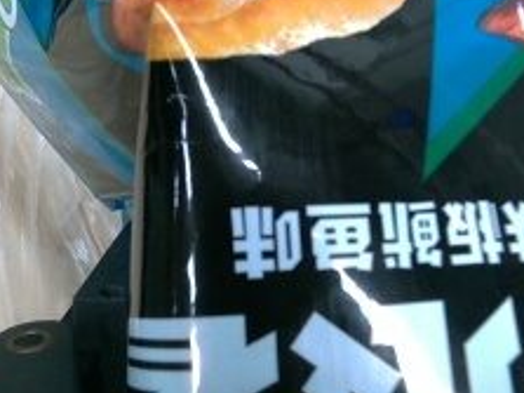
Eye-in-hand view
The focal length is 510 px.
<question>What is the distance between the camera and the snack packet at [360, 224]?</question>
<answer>62 mm</answer>
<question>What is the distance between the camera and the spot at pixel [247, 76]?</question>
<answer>64 mm</answer>
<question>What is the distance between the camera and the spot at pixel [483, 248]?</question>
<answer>63 mm</answer>
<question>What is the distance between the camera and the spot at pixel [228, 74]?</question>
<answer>63 mm</answer>
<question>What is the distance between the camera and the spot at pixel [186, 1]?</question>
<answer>64 mm</answer>
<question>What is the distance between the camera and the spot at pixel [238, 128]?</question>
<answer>63 mm</answer>
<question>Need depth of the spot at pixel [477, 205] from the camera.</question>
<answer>64 mm</answer>
